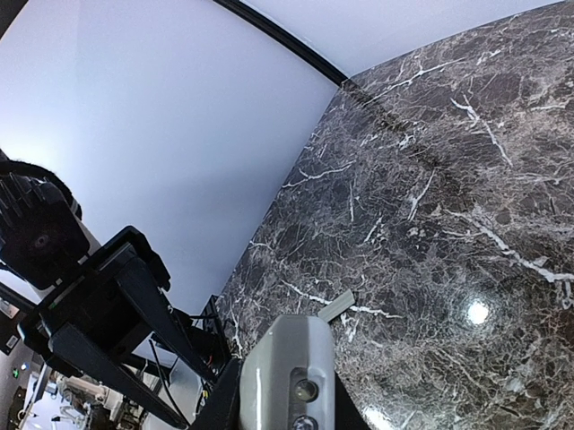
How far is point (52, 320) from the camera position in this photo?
0.421ft

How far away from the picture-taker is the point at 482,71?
1.064 feet

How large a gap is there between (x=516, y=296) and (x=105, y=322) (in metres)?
0.293

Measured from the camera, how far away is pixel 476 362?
0.611 ft

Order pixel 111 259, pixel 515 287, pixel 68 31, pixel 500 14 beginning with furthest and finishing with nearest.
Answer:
pixel 68 31
pixel 500 14
pixel 515 287
pixel 111 259

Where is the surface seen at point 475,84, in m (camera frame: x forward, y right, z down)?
(0.327, 0.264, -0.176)

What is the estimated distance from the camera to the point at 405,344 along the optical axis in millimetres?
256

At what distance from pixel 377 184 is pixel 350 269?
131 mm

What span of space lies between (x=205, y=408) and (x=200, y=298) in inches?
30.53

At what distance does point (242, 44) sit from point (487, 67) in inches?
24.90

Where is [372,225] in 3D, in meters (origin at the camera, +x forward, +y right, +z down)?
(0.394, 0.124, 0.013)

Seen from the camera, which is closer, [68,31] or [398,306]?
[398,306]

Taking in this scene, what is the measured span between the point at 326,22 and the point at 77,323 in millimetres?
758

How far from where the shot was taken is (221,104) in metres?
0.749

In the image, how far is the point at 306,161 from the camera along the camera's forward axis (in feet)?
2.371

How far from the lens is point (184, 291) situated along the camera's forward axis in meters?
0.778

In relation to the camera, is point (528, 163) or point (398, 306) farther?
point (398, 306)

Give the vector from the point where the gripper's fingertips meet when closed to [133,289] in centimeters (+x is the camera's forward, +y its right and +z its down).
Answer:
(5.5, -7.8, -1.2)

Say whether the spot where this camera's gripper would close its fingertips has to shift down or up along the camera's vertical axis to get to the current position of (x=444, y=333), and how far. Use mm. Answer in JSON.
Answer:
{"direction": "down", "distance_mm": 50}

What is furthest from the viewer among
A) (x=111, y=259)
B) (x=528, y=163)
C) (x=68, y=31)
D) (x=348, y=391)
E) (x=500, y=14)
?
(x=68, y=31)

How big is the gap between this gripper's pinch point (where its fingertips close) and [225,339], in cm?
56.2

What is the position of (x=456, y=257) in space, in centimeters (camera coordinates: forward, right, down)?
(25.6, 16.9, 4.0)

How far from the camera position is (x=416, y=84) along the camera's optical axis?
18.02 inches

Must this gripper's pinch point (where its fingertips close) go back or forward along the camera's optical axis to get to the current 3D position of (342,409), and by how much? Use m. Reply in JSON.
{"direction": "back", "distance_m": 0.031}

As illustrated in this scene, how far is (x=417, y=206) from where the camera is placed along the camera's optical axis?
33.7 cm

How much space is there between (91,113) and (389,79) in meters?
0.704

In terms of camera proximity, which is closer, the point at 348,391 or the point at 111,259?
the point at 111,259
